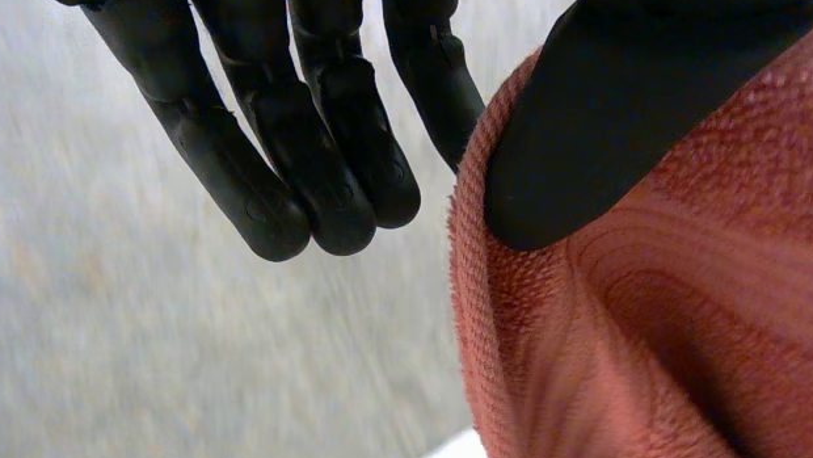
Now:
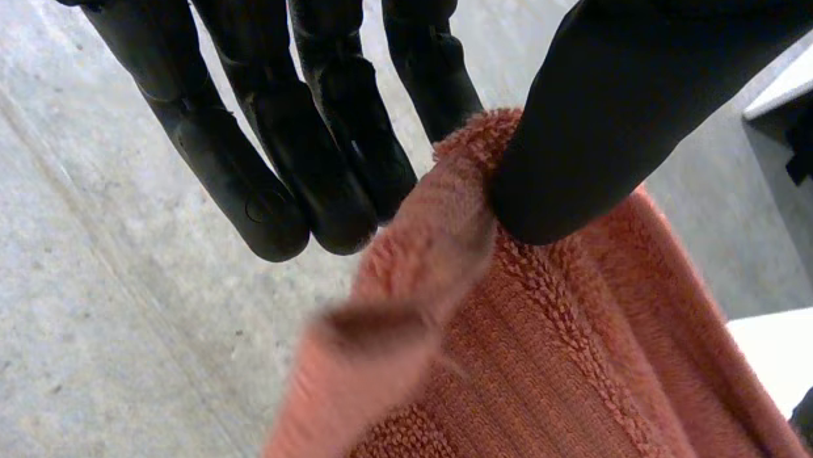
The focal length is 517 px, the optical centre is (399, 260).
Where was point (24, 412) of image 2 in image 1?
[132, 181]
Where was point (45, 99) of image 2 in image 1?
out of view
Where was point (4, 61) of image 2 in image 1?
out of view
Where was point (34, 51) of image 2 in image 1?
out of view
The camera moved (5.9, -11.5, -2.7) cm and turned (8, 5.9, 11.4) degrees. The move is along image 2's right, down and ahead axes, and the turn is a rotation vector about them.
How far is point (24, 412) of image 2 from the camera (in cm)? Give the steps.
Same point in image 1: (132, 181)
Lens distortion: small
Without the rotation = (132, 181) rotated by (-8, -5.9, -11.4) degrees = (58, 313)
Disparity in y = 313 − 412 = -99 px
Pixels from centre = 313 − 260 = 53 px
Depth = (focal length × move down − pixels from centre × move ahead) ÷ disparity = (517 × (-11.5) − 53 × (-2.7)) ÷ (-99) = (-5945.5 − (-143.1)) ÷ (-99) = -5802.4 ÷ (-99) = 58.6 cm
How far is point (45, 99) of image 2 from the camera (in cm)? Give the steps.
Same point in image 1: out of view, so can't triangulate
Estimated depth ≈ 66.7 cm
